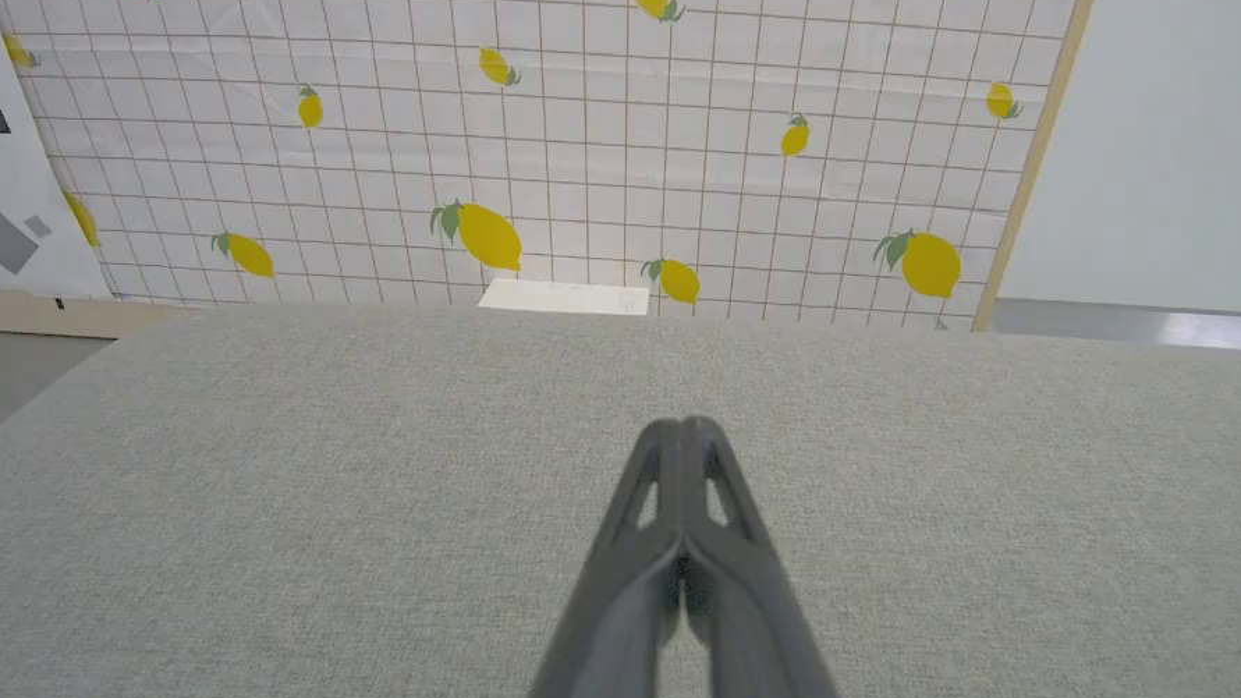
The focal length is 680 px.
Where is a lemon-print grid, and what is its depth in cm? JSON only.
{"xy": [623, 153], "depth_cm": 85.0}
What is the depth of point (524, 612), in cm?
22.8
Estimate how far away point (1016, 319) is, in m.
1.16
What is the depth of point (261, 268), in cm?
96.3
